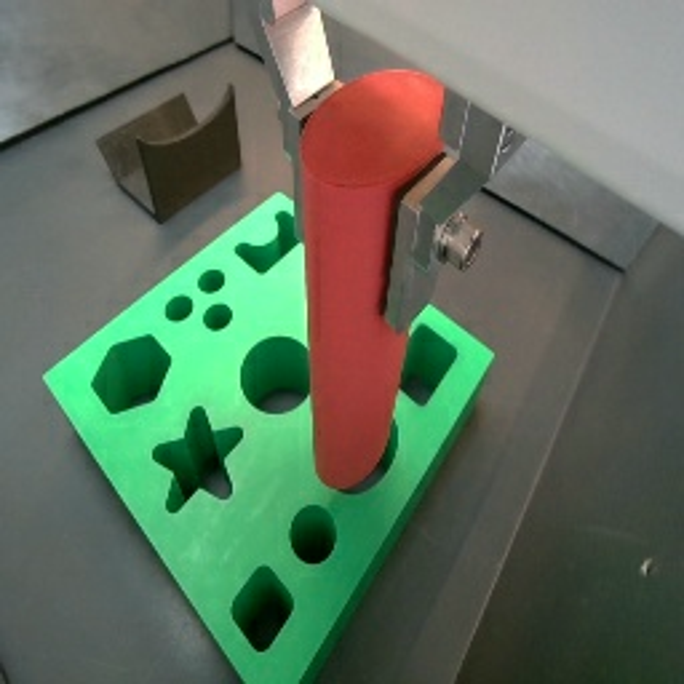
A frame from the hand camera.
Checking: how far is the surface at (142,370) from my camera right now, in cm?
32.8
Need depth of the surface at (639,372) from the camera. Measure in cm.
28.0
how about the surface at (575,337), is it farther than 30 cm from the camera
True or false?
True.
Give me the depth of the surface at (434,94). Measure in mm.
135
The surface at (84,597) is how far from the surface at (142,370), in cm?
12.4
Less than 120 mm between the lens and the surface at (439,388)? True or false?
False.
